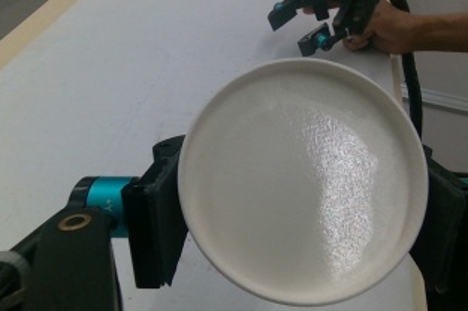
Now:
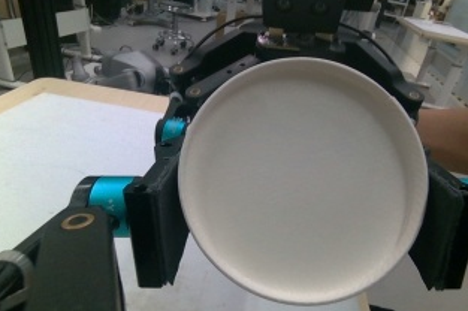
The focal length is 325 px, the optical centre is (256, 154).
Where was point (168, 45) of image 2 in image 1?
out of view
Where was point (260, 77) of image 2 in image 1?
moved
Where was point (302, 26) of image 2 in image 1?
out of view
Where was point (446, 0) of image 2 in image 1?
out of view
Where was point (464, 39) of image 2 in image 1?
out of view
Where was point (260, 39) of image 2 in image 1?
out of view
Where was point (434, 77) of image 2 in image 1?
out of view
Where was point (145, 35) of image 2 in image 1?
out of view
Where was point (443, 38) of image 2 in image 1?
out of view
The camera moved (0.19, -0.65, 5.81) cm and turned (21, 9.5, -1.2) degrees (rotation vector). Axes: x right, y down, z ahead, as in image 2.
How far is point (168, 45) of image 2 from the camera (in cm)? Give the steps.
Same point in image 1: out of view, so can't triangulate
Depth ≈ 348.0 cm
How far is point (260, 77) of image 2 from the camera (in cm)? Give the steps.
Same point in image 1: it moved, so can't triangulate
Depth ≈ 7.8 cm
